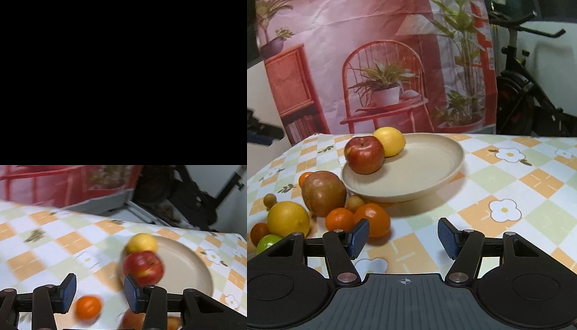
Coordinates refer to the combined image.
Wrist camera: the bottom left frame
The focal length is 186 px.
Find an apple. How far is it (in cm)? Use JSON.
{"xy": [144, 268], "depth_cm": 27.5}
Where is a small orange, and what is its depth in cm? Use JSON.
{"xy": [88, 307], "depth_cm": 24.0}
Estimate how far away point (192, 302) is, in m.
0.080
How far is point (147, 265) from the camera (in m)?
0.277
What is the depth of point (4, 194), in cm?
70.3
